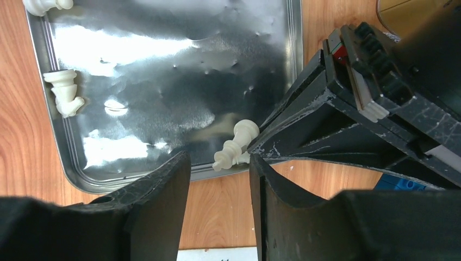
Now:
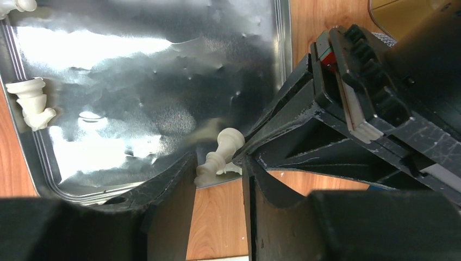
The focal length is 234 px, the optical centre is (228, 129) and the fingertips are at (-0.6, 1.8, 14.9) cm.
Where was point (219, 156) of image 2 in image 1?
[235, 144]
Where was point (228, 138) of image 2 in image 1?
[243, 129]
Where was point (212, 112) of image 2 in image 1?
[227, 105]
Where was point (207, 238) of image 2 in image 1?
[219, 228]
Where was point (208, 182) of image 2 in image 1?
[224, 169]
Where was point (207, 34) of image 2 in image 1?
[224, 32]
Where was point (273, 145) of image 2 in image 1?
[287, 134]
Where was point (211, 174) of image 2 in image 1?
[228, 161]
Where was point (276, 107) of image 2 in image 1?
[290, 98]
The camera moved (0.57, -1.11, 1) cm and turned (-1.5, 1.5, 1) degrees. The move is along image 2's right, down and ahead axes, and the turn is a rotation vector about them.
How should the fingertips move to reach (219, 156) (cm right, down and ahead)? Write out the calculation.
Same point in image 1: (235, 144)
Lens distortion: small
Without the rotation = (235, 144) rotated by (1.5, -1.5, -1) degrees = (229, 138)
Parallax in y = 138 − 156 = -18 px
Pixels from centre = 138 − 129 = 9 px
Depth = (focal length × move down − pixels from centre × move ahead) ÷ parallax = (234 × (-1.11) − 9 × 1) ÷ (-18) = (-259.74 − 9) ÷ (-18) = -268.74 ÷ (-18) = 14.9 cm
Right of the camera = (x − centre x) × depth ÷ focal length = (219 − 228) × 14.9 ÷ 234 = -0.6 cm
Down from the camera = (y − centre y) × depth ÷ focal length = (156 − 129) × 14.9 ÷ 234 = 1.7 cm
From the fingertips = (right, down, depth) − fingertips = (-0.6, 1.7, 14.9) − (-0.6, 1.8, 14.9) = (0.0, -0.1, 0.0) cm
Between the fingers? yes
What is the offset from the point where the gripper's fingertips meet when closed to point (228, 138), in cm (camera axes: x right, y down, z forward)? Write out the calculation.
Same point in image 1: (243, 129)
Lens distortion: small
Without the rotation = (243, 129) rotated by (1.5, -1.5, -1) degrees = (237, 123)
Parallax in y = 123 − 138 = -15 px
Pixels from centre = 123 − 129 = -6 px
Depth = (focal length × move down − pixels from centre × move ahead) ÷ parallax = (234 × (-1.11) − (-6) × 1) ÷ (-15) = (-259.74 − (-6)) ÷ (-15) = -253.74 ÷ (-15) = 16.9 cm
Right of the camera = (x − centre x) × depth ÷ focal length = (228 − 228) × 16.9 ÷ 234 = 0.0 cm
Down from the camera = (y − centre y) × depth ÷ focal length = (138 − 129) × 16.9 ÷ 234 = 0.7 cm
From the fingertips = (right, down, depth) − fingertips = (0.0, 0.7, 16.9) − (-0.6, 1.8, 14.9) = (0.6, -1.1, 2.0) cm
Between the fingers? no
